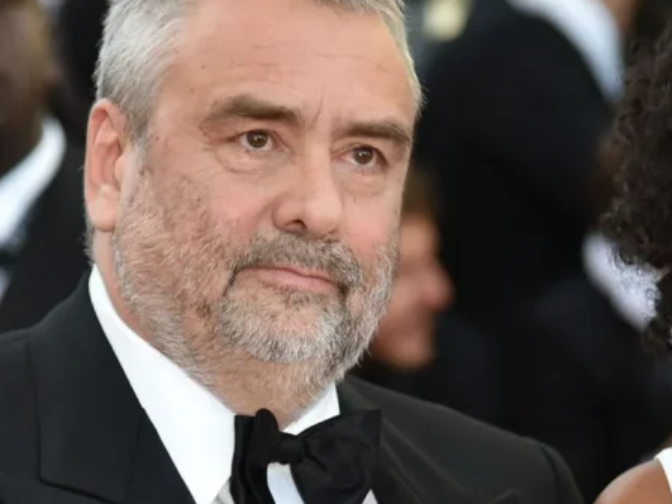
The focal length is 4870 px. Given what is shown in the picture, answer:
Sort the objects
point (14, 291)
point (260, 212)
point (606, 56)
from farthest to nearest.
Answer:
point (606, 56) > point (14, 291) > point (260, 212)

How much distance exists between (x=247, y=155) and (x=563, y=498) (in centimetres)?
103

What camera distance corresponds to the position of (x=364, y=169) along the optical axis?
5212mm

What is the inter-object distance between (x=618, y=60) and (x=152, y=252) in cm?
687

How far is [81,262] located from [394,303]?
1700mm

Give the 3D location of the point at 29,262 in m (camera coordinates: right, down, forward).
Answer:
(-0.47, 0.02, 7.43)

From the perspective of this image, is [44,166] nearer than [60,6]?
Yes

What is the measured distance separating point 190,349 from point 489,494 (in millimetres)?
765

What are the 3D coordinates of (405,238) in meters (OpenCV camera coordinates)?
(0.13, -0.03, 9.47)

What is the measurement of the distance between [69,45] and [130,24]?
4336 millimetres

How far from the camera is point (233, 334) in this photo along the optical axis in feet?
16.4

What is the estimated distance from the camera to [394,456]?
18.4ft

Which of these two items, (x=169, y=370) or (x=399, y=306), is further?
(x=399, y=306)

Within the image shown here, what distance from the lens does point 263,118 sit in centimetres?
504

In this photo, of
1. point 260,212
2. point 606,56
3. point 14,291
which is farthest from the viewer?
point 606,56

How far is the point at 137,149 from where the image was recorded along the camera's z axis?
5179 mm

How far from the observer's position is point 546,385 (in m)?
10.0

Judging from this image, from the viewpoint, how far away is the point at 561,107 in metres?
10.9

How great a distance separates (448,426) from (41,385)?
0.96 meters

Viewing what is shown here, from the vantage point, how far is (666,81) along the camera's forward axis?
20.5ft

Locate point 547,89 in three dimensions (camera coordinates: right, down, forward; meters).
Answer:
(0.48, -0.37, 11.00)

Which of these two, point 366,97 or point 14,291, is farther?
point 14,291

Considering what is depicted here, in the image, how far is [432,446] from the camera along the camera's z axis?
19.1ft
